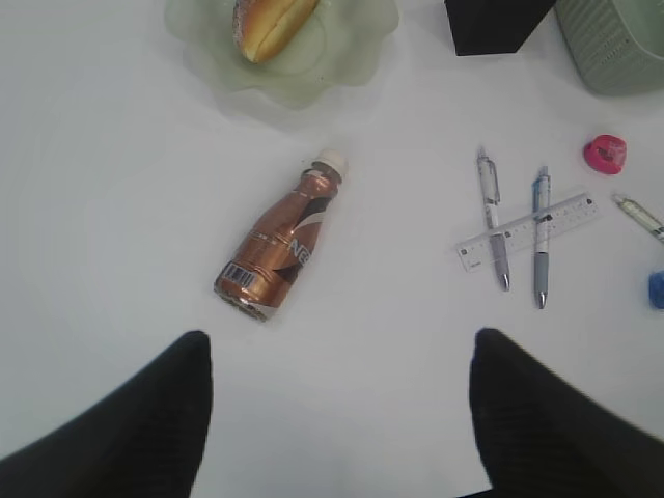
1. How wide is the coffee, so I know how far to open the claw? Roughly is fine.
5 centimeters
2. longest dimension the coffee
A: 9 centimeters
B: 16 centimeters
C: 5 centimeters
B: 16 centimeters
